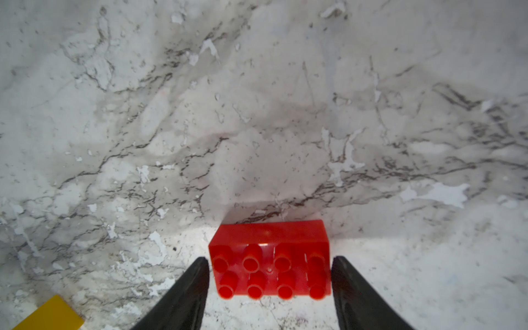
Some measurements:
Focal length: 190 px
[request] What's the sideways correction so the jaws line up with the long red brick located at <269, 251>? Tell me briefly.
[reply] For the long red brick located at <269, 251>: 2 millimetres right.
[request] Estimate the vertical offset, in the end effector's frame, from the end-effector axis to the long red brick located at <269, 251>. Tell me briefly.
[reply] Should be 9 millimetres up.
